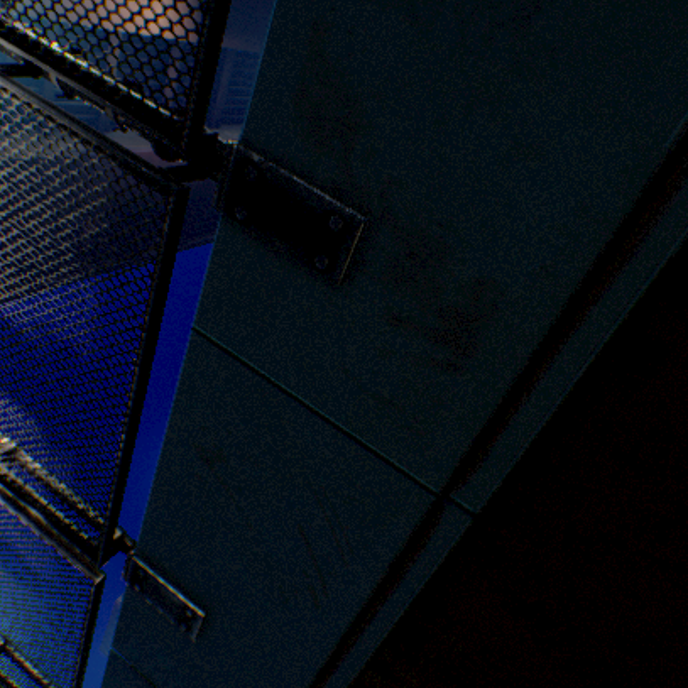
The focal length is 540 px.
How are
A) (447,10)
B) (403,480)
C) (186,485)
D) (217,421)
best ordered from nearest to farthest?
1. (447,10)
2. (403,480)
3. (217,421)
4. (186,485)

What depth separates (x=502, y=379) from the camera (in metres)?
1.78

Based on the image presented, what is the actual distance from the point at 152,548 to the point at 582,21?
319 centimetres

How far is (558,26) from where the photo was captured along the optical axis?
135cm

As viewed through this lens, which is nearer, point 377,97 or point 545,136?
point 545,136

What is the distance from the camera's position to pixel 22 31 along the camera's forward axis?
2079mm

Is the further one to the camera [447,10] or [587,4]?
[447,10]

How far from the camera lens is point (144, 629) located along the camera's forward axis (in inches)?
141

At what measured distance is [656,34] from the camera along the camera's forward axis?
1262mm

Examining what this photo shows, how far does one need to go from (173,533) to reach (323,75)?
2455 mm

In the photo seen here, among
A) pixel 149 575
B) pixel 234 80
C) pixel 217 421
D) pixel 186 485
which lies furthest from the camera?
pixel 234 80

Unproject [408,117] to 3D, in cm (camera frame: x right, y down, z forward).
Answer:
(20, -69, 162)

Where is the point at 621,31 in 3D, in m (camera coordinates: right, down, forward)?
(0.69, -0.78, 1.29)

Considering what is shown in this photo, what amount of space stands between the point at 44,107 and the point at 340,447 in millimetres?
1739

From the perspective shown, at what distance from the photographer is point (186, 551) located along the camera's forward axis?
303cm

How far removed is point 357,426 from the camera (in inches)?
84.5

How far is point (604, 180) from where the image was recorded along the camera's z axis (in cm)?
143

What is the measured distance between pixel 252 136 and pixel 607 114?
115 cm

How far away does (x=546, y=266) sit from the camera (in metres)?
1.58

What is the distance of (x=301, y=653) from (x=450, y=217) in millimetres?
2396

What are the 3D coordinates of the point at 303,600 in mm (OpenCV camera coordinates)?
(-188, 1261, 2701)

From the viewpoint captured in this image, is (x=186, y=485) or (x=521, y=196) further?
(x=186, y=485)

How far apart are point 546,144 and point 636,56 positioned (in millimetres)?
286
